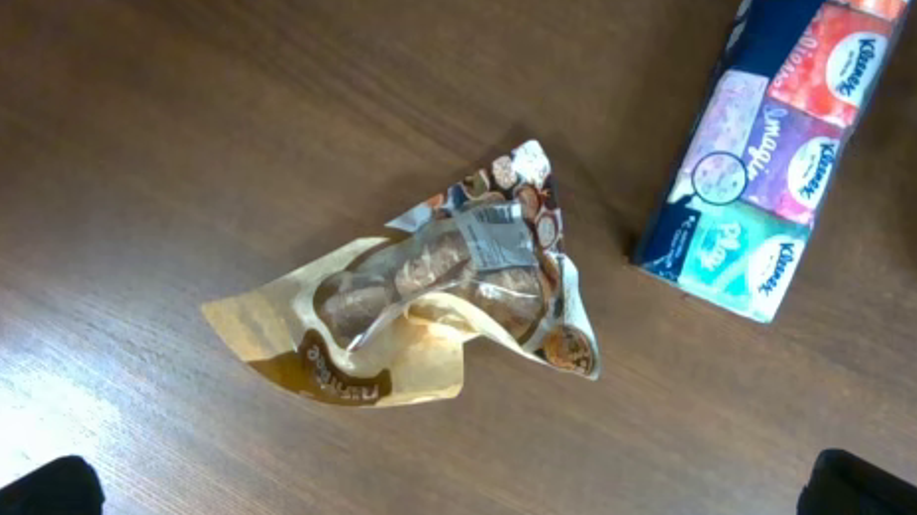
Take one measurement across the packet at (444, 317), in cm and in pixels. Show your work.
Physical span ~ 16.3 cm
Edges: (296, 393), (564, 258)
Apparent span = sqrt((564 - 296)**2 + (393 - 258)**2) = 300 px
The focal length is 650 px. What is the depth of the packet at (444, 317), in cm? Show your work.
Distance = focal length * physical span / apparent span = 650 * 16.3 / 300 = 35.3 cm
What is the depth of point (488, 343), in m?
0.395
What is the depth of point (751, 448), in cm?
38.7
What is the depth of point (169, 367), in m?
0.409
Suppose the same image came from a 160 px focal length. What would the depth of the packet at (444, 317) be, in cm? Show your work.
Distance = focal length * physical span / apparent span = 160 * 16.3 / 300 = 8.7 cm
